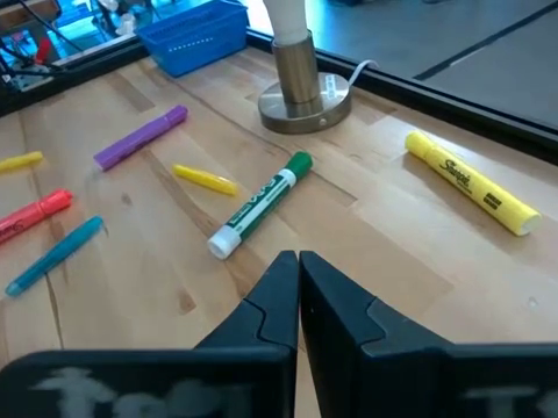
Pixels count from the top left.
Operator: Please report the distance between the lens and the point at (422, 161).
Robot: The point at (422, 161) sits about 31.8 centimeters away.
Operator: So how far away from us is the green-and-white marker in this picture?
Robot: About 29.2 centimeters from the camera.
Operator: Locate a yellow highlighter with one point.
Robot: (472, 184)
